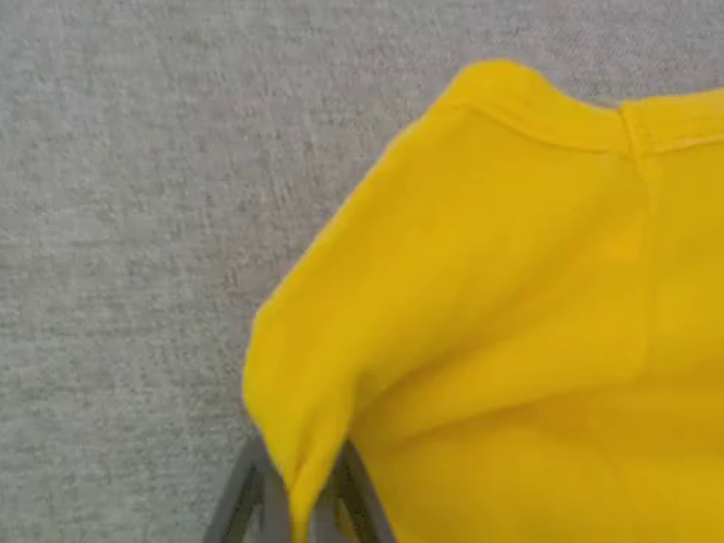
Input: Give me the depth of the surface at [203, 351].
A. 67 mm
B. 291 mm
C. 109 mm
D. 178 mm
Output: C
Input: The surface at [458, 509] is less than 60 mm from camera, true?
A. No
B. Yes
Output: A
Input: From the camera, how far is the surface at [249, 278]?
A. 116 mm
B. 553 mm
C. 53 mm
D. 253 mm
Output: A
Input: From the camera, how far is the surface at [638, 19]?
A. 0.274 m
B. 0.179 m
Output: B
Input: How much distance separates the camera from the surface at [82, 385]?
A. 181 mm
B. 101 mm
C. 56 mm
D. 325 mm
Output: B
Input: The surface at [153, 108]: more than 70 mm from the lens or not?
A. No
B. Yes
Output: B
